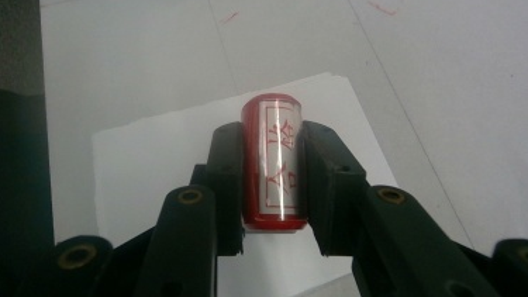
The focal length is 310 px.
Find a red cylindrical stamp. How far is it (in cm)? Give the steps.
Position in the image: (271, 113)
Edges: (273, 93), (275, 230)
Size in pixels = √((275 − 273)² + (230 − 93)²) = 137 px
Actual size ≈ 4.2 cm
Distance = focal length × actual size / size in pixels = 310 × 4.2 / 137 = 9.5 cm
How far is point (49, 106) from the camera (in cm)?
17.1
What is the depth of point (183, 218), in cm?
6.4
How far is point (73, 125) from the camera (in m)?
0.168
